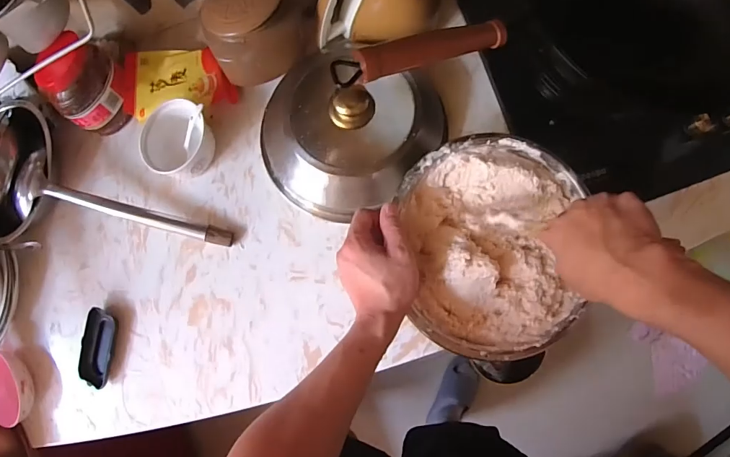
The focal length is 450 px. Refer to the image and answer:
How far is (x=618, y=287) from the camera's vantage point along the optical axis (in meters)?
0.270

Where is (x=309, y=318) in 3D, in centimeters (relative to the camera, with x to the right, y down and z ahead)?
(-7.0, 10.8, 53.4)

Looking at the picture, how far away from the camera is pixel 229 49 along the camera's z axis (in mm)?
508

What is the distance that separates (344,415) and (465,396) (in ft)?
2.884

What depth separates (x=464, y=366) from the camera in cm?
117.7

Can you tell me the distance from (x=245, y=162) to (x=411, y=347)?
31.9cm

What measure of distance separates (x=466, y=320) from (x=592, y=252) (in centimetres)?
20.0

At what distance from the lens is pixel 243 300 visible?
0.549m

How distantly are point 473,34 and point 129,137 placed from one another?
1.720 ft

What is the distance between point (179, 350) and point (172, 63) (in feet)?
1.317

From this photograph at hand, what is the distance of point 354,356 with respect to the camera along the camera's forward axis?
14.93 inches

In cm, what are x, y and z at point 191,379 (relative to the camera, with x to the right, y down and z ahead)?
(-24.0, 19.7, 53.9)

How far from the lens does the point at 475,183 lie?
0.477 m

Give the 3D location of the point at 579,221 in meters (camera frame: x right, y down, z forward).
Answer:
(0.166, -0.006, 0.317)

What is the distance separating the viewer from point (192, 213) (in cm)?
56.3

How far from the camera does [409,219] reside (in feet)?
1.576

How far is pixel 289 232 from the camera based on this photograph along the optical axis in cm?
55.5
